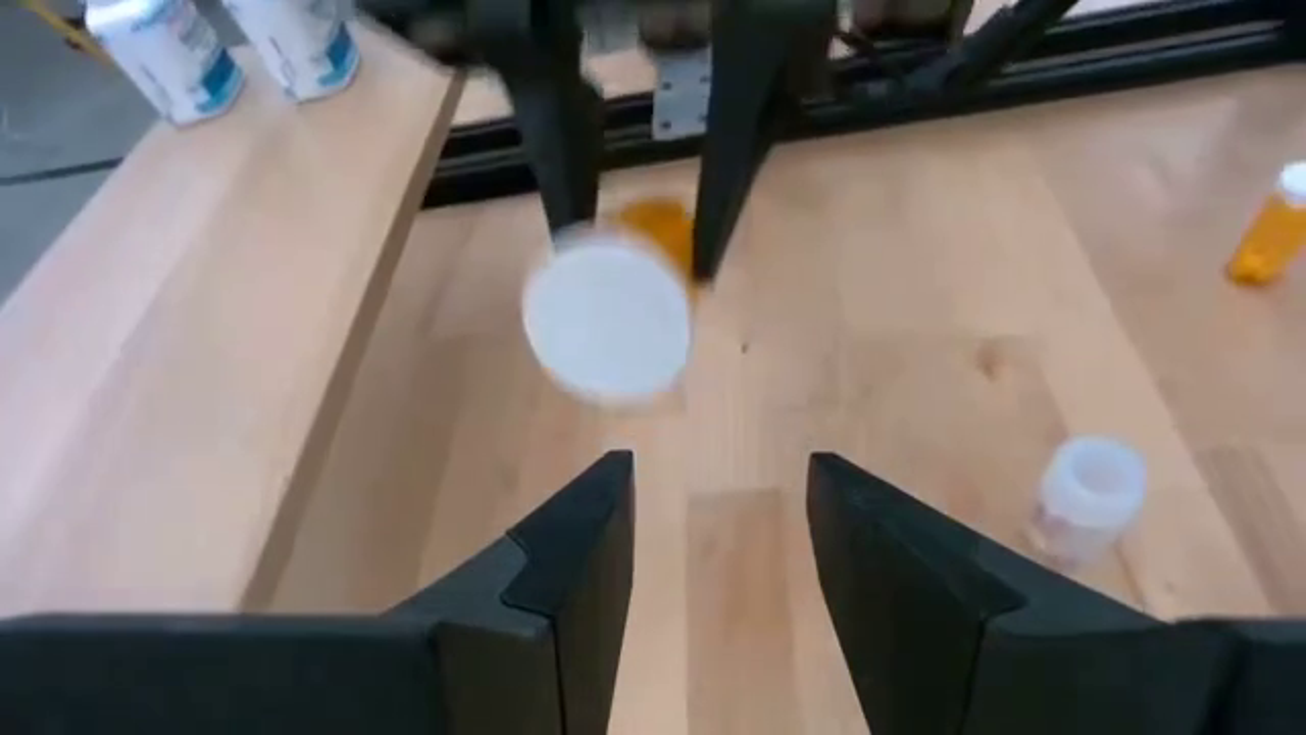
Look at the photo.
A person facing the same way as the camera: which side of the white cap at pixel (605, 305) is the orange bottle at pixel (1253, 264) on for them, left or right?
Right.

If this picture were rotated 180 degrees, would the white cap at pixel (605, 305) end up to the left or right of the orange bottle at pixel (1253, 264)?
Right.

If the rule is 'grab the orange bottle at pixel (1253, 264) unless it is closer to the camera than the white cap at pixel (605, 305)', should the orange bottle at pixel (1253, 264) be grabbed?
Yes.

If the camera focused exactly on the white cap at pixel (605, 305), would the orange bottle at pixel (1253, 264) be blurred because it lies in front of the focus or behind the focus?
Behind the focus.

